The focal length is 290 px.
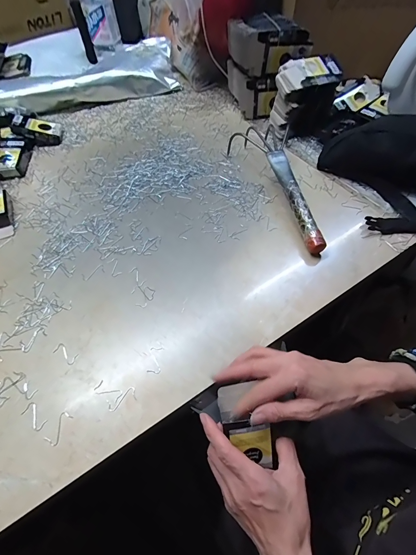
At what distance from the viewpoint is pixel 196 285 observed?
1.412ft

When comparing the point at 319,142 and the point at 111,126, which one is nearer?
the point at 319,142

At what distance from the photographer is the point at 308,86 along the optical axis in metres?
0.572

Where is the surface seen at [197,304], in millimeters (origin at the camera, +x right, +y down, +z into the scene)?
(-13, 42, 409)

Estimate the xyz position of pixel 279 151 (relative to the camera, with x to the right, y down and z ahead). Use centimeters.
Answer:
(13.1, -22.2, 54.0)

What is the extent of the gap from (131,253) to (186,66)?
22.94 inches

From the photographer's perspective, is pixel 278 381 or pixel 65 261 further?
pixel 65 261

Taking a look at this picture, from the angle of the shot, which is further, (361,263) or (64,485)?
(361,263)

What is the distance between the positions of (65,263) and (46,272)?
3.1cm

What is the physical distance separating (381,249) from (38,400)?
1.738ft

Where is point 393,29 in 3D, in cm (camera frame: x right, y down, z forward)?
(40.0, -52.3, 65.8)

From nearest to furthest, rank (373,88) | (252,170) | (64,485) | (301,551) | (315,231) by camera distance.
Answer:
1. (301,551)
2. (64,485)
3. (315,231)
4. (252,170)
5. (373,88)

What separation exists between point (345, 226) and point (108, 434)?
46.5 cm

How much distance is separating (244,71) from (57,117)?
43.6 cm

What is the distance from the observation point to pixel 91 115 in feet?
2.395

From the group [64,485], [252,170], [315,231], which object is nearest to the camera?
[64,485]

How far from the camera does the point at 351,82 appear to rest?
69.7cm

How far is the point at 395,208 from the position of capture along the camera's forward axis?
0.494 metres

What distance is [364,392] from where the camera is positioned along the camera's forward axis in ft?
0.904

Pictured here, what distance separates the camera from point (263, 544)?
0.250 metres

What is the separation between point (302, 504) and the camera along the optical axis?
0.834 feet

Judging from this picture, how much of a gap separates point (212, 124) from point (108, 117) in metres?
0.244

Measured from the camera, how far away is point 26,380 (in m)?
0.359
